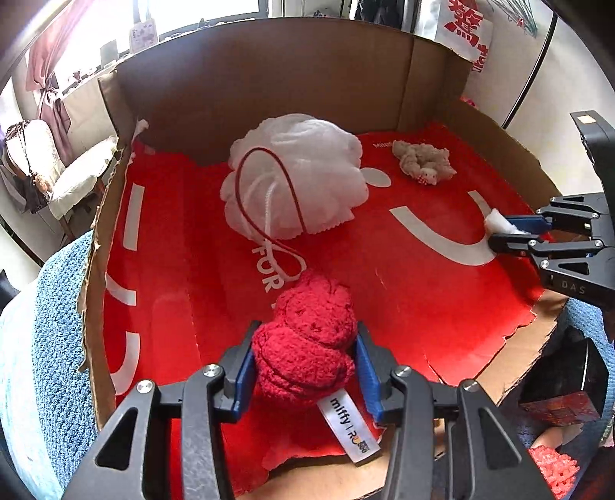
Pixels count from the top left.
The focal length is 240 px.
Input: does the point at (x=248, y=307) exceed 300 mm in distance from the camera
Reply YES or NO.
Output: NO
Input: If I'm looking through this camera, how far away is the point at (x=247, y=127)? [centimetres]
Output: about 18.8 cm
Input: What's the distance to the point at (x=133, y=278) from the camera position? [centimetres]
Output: about 10.5 cm
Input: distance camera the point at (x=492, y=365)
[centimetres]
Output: about 10.4 cm
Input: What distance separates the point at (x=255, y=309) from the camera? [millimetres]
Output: about 135 mm
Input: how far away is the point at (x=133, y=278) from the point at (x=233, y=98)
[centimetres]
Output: about 16.3 cm
